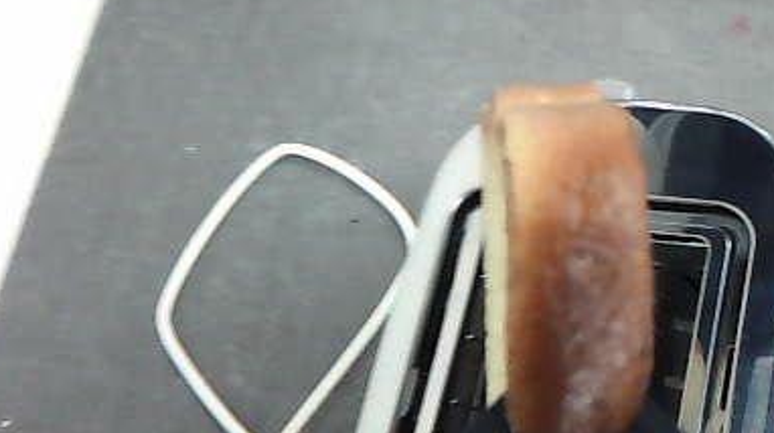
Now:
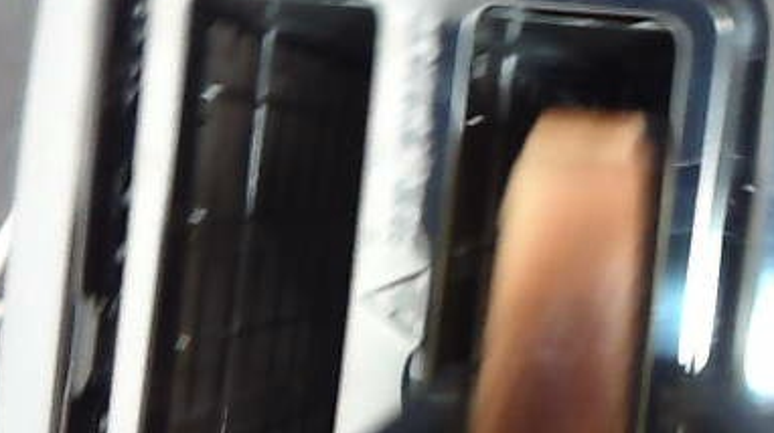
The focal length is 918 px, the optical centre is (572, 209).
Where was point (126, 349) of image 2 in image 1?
[430, 390]
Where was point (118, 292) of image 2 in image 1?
[431, 361]
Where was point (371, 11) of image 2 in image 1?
hidden
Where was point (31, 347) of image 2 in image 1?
[389, 382]
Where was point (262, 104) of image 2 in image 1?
hidden
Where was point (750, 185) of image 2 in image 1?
[738, 314]
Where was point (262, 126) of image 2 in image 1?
hidden
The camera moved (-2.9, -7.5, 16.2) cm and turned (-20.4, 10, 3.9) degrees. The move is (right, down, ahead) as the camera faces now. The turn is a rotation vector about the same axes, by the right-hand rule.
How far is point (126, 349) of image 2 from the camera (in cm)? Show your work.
In image 1: (430, 390)
Lens distortion: small
Without the rotation = (430, 390) rotated by (20.4, -10, -3.9) degrees = (262, 75)
Disparity in y = 75 - 349 = -274 px
Pixels from centre = 75 - 209 = -134 px
Depth = (focal length × move down - pixels from centre × move ahead) / disparity = (918 × (-7.5) - (-134) × 16.2) / (-274) = (-6885 - (-2170.8)) / (-274) = -4714.2 / (-274) = 17.2 cm
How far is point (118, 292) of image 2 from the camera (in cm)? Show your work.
In image 1: (431, 361)
Lens distortion: small
Without the rotation = (431, 361) rotated by (20.4, -10, -3.9) degrees = (258, 45)
Disparity in y = 45 - 292 = -247 px
Pixels from centre = 45 - 209 = -164 px
Depth = (focal length × move down - pixels from centre × move ahead) / disparity = (918 × (-7.5) - (-164) × 16.2) / (-247) = (-6885 - (-2656.8)) / (-247) = -4228.2 / (-247) = 17.1 cm
